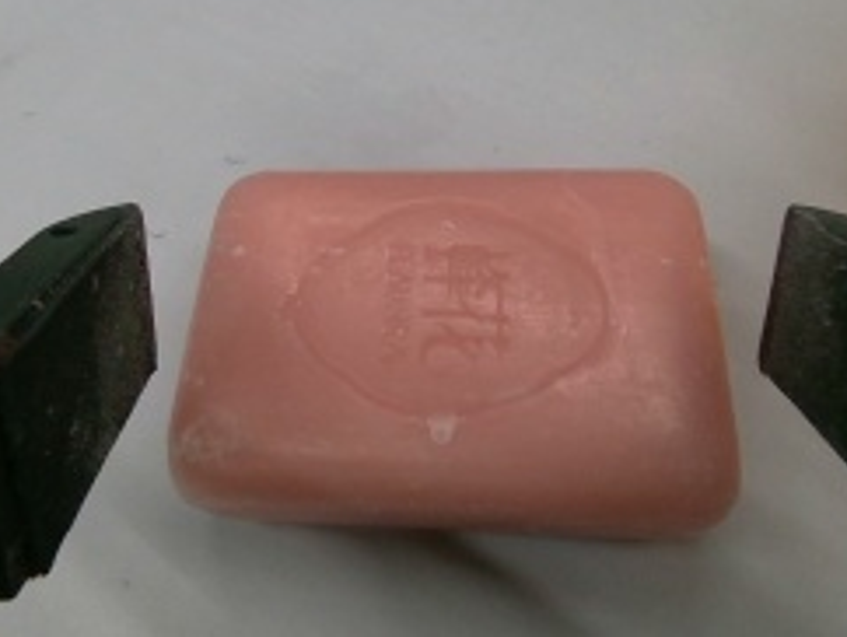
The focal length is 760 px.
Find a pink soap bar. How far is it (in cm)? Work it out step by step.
Location: (453, 369)
Edges: (187, 355), (722, 355)
Span in the image = 722 - 187 = 535 px
Actual span ~ 7.6 cm
Distance from the camera = focal length * actual span / span in the image = 760 * 7.6 / 535 = 10.8 cm
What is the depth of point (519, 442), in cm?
9.9
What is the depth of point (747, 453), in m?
0.120
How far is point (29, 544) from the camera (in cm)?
6.8
